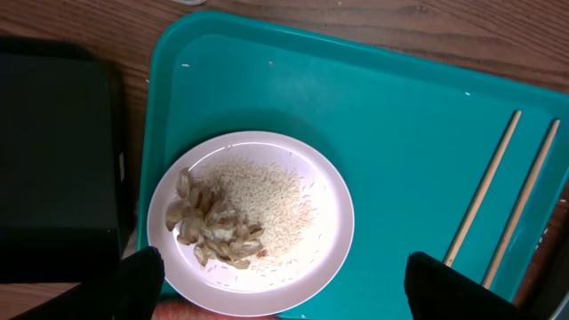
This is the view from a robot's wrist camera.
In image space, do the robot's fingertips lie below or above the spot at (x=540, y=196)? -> Below
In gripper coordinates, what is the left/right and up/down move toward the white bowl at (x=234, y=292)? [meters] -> Left by 0.051 meters; down by 0.177 meters
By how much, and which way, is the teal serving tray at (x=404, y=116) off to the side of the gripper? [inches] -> Right by 4.4 inches
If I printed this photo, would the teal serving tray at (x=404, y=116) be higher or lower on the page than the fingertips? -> Higher
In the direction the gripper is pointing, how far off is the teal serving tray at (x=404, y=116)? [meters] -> ~0.191 meters
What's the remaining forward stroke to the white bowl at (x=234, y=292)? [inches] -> ~5.2 inches
